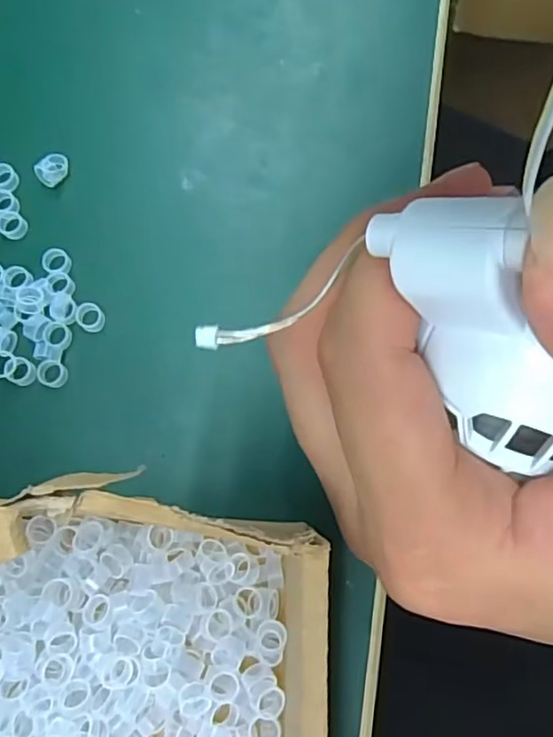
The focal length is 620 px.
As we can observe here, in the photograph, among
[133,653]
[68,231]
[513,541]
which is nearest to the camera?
[513,541]

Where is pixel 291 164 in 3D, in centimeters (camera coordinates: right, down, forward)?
(0.5, -7.3, 22.4)

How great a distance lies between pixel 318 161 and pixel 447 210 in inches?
4.99

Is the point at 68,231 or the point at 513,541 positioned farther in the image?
the point at 68,231

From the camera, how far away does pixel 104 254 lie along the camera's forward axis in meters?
0.217

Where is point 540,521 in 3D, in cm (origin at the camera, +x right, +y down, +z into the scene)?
(4.9, 2.9, 11.6)

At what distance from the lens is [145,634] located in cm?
17.1

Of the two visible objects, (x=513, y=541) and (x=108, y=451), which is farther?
(x=108, y=451)

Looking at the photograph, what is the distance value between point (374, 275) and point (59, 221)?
0.147 metres

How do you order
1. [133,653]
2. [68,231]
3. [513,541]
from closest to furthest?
1. [513,541]
2. [133,653]
3. [68,231]

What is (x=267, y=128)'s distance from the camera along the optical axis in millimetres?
228

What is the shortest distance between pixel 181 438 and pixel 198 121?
120 millimetres

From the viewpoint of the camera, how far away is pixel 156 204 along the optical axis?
225 mm

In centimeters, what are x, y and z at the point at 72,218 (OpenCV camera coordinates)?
(-7.2, -5.3, 22.0)

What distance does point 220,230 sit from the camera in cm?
21.9

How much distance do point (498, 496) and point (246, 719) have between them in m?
0.098

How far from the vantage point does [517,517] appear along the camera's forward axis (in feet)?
0.385

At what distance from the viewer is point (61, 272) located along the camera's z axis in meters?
0.213

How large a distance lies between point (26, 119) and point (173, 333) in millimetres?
102

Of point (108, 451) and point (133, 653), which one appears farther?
point (108, 451)

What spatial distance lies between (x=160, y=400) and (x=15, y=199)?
0.091 meters

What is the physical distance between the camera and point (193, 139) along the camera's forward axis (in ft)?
0.760

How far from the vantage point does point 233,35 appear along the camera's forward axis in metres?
0.237
